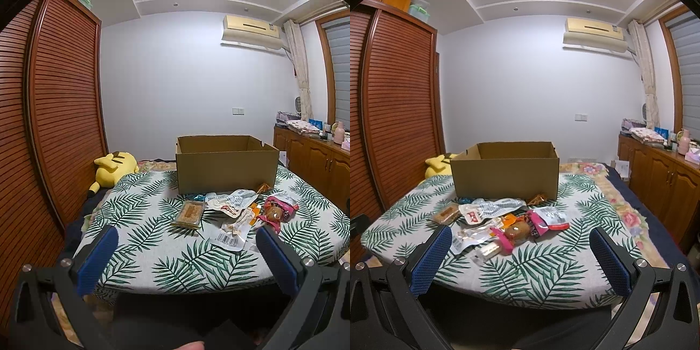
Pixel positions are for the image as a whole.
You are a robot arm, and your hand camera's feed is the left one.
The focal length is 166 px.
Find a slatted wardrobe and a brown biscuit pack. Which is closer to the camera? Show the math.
Slatted wardrobe: pixel (54, 121), depth ≈ 58.5 cm
Brown biscuit pack: pixel (190, 213), depth ≈ 36.0 cm
Depths: 36.0 < 58.5
Answer: brown biscuit pack
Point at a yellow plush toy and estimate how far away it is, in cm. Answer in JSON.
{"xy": [113, 169], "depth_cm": 100.3}
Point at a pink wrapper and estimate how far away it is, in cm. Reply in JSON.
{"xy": [279, 211], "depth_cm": 32.0}
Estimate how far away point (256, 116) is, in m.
2.104
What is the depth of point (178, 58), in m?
1.725
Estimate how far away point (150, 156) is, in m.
2.287
